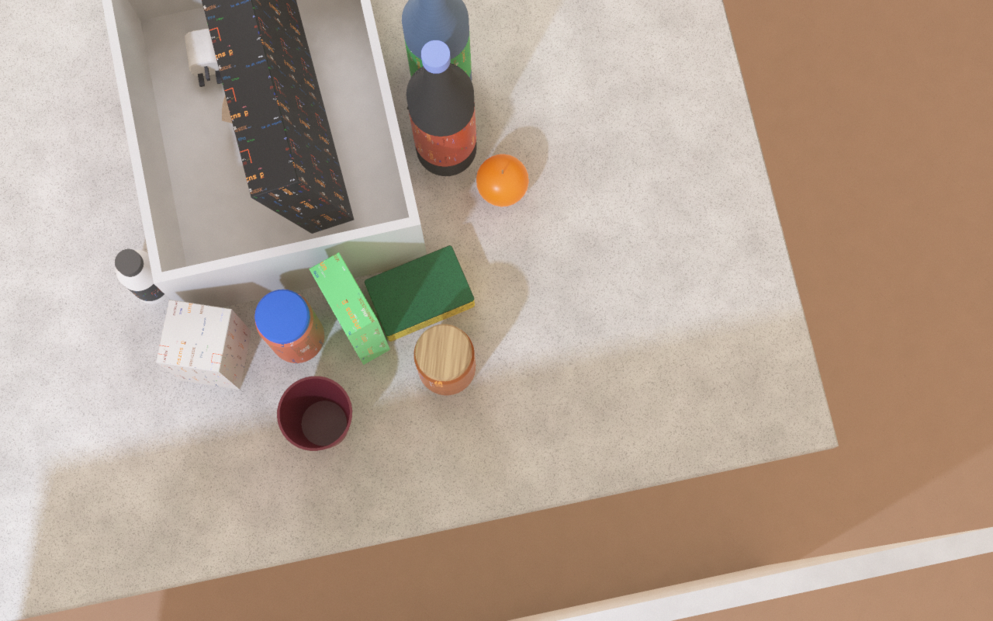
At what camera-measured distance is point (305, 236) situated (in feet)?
5.670

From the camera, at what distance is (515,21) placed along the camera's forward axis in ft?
5.871

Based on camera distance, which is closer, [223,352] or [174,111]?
[223,352]

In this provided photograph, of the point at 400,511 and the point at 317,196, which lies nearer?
the point at 317,196

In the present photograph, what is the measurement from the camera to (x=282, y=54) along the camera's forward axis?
5.128 ft

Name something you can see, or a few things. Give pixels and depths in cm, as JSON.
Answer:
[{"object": "bottle", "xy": [137, 275], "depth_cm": 161.6}, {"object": "jar", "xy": [289, 326], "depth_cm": 157.5}]

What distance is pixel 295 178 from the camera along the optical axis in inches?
57.69

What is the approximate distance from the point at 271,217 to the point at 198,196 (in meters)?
0.096

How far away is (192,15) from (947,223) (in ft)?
4.460

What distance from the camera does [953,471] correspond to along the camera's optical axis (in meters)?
2.355

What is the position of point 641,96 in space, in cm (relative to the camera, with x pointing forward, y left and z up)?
(176.8, -18.3, 26.9)

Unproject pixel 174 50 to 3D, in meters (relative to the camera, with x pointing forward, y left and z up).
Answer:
(1.779, 0.408, 0.329)

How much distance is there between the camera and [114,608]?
2312mm

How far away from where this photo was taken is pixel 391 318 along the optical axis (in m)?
1.668

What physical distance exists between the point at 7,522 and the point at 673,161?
0.913 meters

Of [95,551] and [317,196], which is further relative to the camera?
[95,551]

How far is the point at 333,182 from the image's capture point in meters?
1.618

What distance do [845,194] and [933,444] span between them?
1.491 ft
